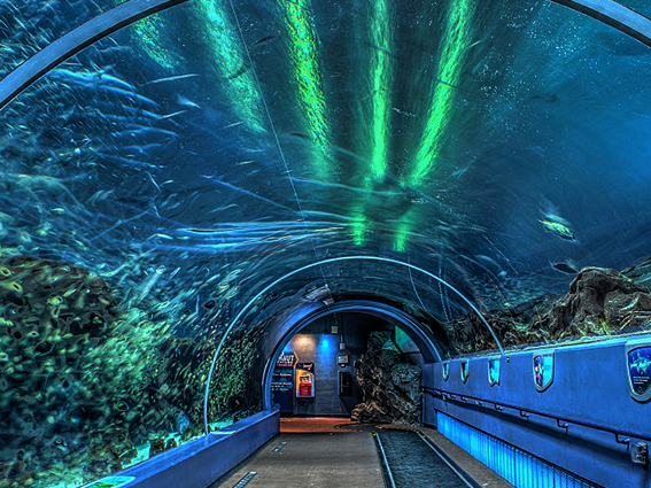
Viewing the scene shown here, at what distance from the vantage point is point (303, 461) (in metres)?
13.8

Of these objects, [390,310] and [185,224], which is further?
[390,310]

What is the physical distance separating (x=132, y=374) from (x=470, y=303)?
7695 mm

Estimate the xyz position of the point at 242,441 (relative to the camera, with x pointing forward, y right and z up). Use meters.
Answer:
(13.80, -1.70, -4.08)

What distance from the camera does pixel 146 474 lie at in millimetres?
7726

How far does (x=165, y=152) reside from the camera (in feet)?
21.7

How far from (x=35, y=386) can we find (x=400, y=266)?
9908 mm

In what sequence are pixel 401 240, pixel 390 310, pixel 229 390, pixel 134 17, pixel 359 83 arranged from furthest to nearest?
pixel 390 310, pixel 229 390, pixel 401 240, pixel 359 83, pixel 134 17

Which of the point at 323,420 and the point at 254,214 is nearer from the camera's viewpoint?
the point at 254,214

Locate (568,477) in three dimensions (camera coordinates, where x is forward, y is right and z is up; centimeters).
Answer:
(824, 309, -296)

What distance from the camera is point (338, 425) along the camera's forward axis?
24478 mm

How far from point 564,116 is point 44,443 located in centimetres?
650

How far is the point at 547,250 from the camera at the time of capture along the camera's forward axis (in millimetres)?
8805

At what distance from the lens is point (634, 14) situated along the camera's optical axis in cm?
378

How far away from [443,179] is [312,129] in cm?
217

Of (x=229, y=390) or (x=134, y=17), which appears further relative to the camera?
(x=229, y=390)

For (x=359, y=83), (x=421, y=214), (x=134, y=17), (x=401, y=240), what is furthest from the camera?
(x=401, y=240)

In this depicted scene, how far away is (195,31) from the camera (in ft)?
17.3

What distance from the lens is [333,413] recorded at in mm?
30632

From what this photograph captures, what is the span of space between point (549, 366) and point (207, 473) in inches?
216

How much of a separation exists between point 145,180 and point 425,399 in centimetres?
1938

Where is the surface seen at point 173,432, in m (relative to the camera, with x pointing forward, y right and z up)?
(12.73, -2.86, -3.57)

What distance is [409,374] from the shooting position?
82.0ft
